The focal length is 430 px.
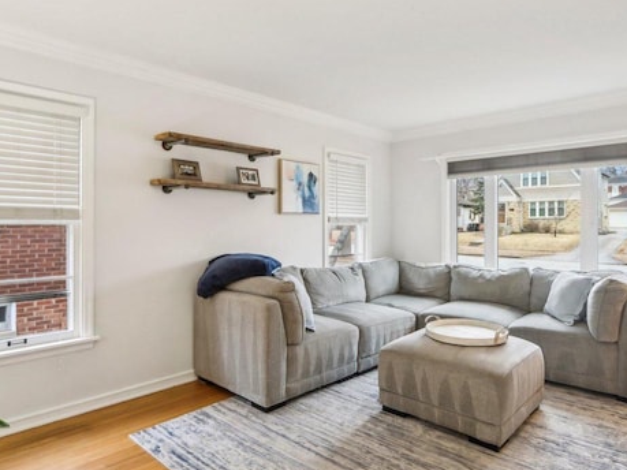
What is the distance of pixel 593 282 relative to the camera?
3.38 m

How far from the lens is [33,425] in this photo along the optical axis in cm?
276

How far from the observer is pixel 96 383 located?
3.03 m

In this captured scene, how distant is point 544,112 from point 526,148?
14.4 inches

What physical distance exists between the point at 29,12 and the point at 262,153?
6.10ft

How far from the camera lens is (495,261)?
4656mm

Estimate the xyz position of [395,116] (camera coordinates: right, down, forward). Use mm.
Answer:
(886, -1273, 4609)

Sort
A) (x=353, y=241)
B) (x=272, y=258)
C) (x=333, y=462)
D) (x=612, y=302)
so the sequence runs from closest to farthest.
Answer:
(x=333, y=462) → (x=612, y=302) → (x=272, y=258) → (x=353, y=241)

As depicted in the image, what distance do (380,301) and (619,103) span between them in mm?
2814

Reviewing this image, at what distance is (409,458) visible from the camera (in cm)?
233

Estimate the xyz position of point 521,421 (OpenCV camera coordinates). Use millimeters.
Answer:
(1249, 1117, 2596)

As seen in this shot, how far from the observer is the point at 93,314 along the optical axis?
118 inches

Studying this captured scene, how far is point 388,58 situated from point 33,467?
10.6ft

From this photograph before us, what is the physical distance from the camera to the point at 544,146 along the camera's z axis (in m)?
4.14

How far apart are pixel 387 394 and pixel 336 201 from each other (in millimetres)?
2392

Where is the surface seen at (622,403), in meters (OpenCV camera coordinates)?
(2.14, 1.17, 2.97)

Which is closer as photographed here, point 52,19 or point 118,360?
point 52,19

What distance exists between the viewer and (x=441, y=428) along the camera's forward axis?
2.64 m

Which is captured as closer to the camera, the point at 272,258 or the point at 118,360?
the point at 118,360

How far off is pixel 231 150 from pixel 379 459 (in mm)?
2583

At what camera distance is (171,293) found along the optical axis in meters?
3.40

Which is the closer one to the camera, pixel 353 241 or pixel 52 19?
pixel 52 19

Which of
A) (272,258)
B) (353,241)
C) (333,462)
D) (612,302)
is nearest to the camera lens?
(333,462)
